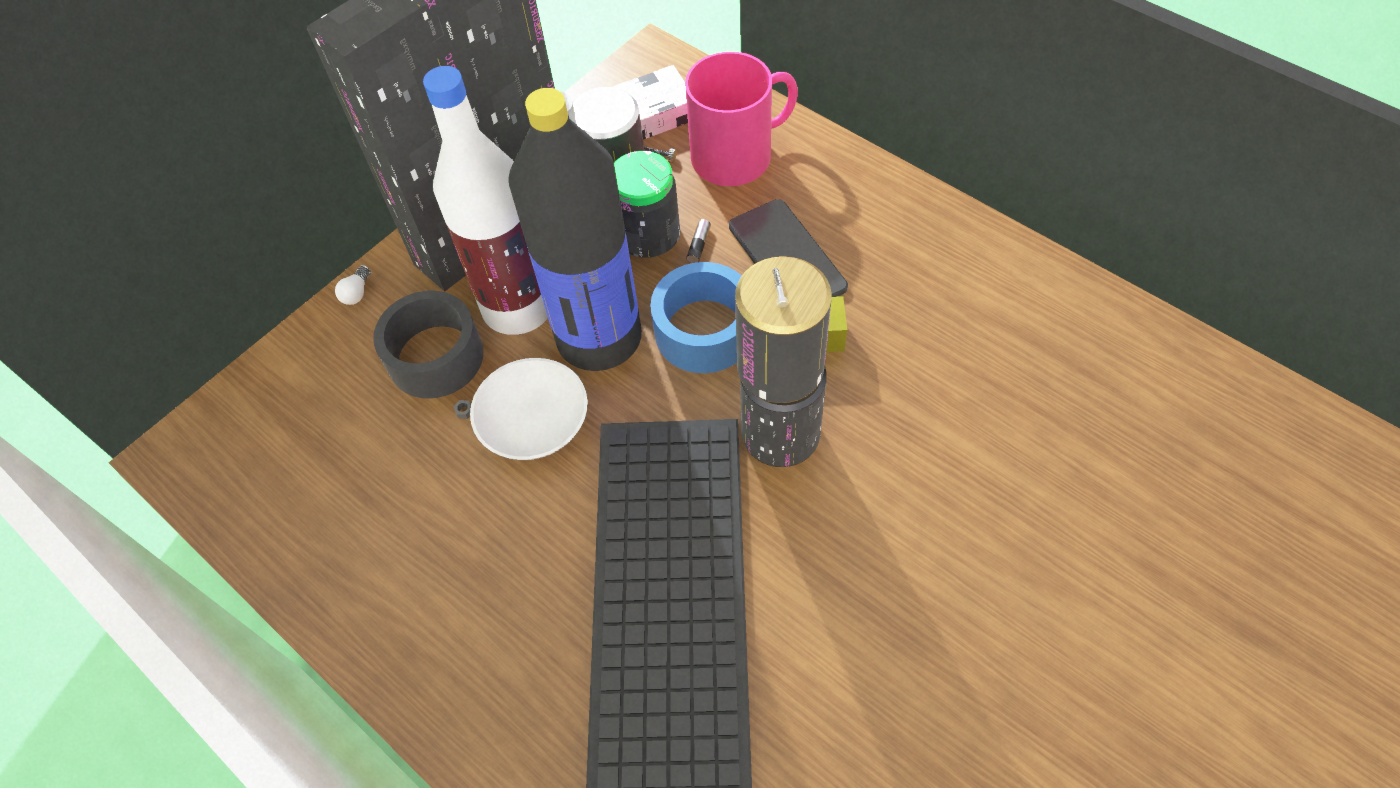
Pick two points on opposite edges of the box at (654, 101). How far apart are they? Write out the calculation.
Actual size ≈ 7.1 cm
Edge pixels: (645, 75), (666, 130)
Apparent size = √((666 - 645)² + (130 - 75)²) = 59 px
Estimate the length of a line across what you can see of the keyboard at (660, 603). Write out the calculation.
Actual size ≈ 12.8 cm
Edge pixels: (594, 603), (744, 603)
Apparent size = 744 - 594 = 150 px
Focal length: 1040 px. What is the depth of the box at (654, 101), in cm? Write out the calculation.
Depth = focal length · actual size / apparent size = 1040 · 7.1 / 59 = 125.2 cm
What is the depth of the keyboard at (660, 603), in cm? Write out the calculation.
Depth = focal length · actual size / apparent size = 1040 · 12.8 / 150 = 88.7 cm
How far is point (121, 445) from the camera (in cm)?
141.8
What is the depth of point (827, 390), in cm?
100.3
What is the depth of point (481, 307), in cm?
103.4
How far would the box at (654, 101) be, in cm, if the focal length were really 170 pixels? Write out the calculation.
Depth = focal length · actual size / apparent size = 170 · 7.1 / 59 = 20.5 cm
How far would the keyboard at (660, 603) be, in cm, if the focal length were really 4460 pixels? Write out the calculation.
Depth = focal length · actual size / apparent size = 4460 · 12.8 / 150 = 380.6 cm
